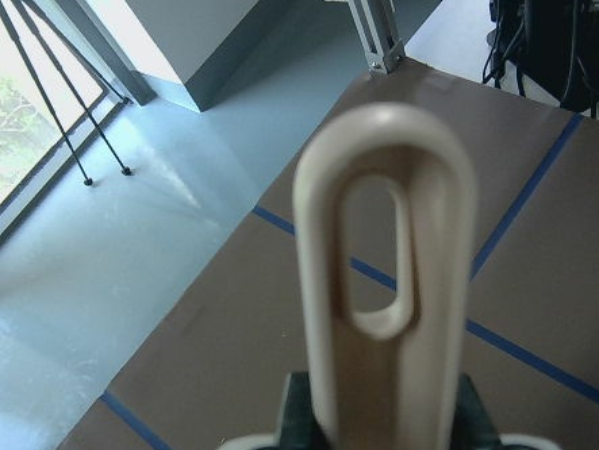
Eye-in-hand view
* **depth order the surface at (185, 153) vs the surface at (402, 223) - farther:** the surface at (185, 153)
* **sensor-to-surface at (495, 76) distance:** 73.4 centimetres
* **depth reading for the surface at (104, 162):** 231.1 centimetres
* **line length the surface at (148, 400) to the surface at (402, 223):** 52.0 centimetres
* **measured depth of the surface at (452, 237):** 11.8 centimetres
